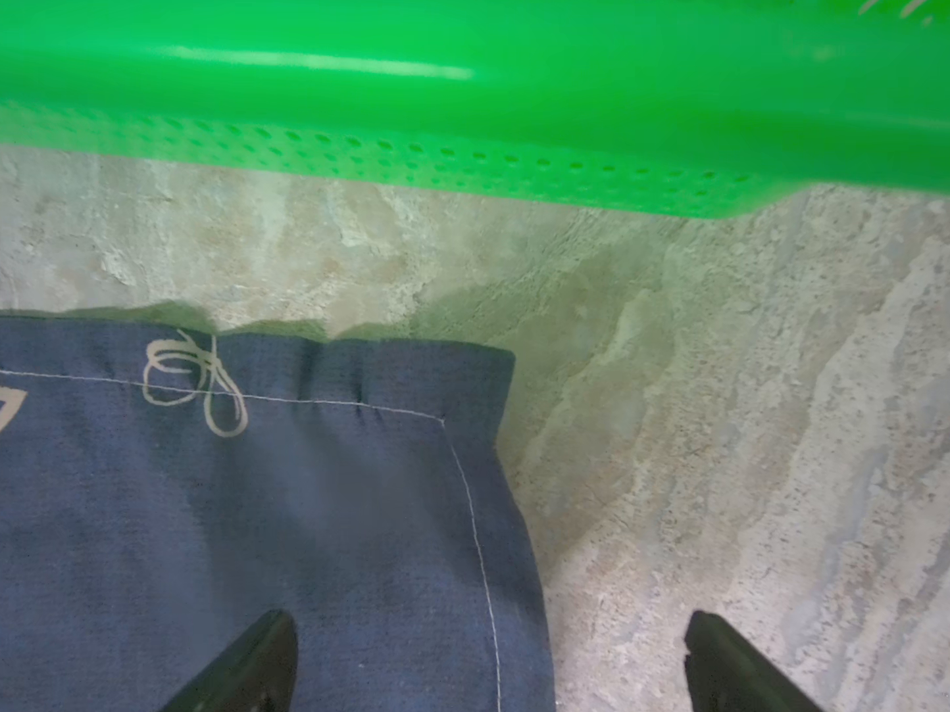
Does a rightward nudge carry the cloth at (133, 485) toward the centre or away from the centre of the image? Toward the centre
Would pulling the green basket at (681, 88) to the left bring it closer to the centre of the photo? Yes
